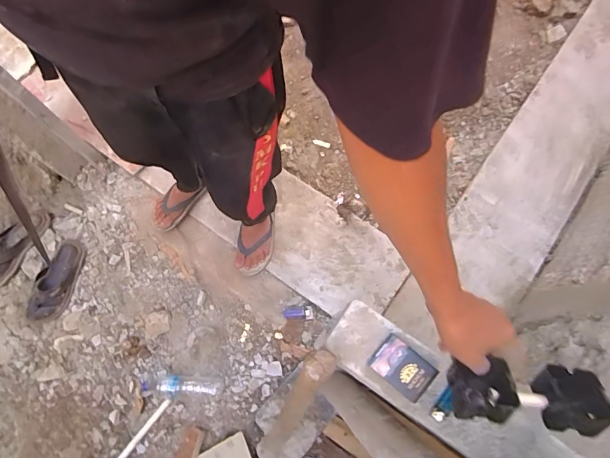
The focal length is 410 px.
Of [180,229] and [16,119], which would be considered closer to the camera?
[16,119]

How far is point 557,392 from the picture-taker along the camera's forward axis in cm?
51.4

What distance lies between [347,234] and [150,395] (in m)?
0.753

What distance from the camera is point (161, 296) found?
127.5 centimetres

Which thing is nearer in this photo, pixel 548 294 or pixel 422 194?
pixel 422 194

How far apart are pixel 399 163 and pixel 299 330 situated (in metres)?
0.903

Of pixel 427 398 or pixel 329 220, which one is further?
pixel 329 220

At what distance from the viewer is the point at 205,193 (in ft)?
4.163

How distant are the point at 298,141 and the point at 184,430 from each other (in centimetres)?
95.5

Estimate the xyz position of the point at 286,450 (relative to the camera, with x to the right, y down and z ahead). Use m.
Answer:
(-0.051, 0.616, 1.148)

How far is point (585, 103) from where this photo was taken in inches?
52.69

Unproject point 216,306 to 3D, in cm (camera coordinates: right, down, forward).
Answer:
(-27.4, 23.9, 127.0)

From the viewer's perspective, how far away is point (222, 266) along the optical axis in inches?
50.83

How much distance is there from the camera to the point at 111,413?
1.190m

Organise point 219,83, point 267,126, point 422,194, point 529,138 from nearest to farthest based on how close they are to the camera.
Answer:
point 422,194, point 219,83, point 267,126, point 529,138

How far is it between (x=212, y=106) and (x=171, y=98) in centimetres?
5.4

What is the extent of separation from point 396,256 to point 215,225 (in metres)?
0.566

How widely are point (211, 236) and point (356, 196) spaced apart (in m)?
0.484

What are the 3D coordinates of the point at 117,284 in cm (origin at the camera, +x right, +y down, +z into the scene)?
(-58.8, 17.4, 127.6)

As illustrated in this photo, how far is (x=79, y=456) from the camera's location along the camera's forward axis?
1.167 metres

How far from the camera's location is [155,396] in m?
1.188

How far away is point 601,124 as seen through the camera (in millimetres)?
1320

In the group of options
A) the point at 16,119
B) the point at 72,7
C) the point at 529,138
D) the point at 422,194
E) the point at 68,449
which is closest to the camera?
the point at 72,7
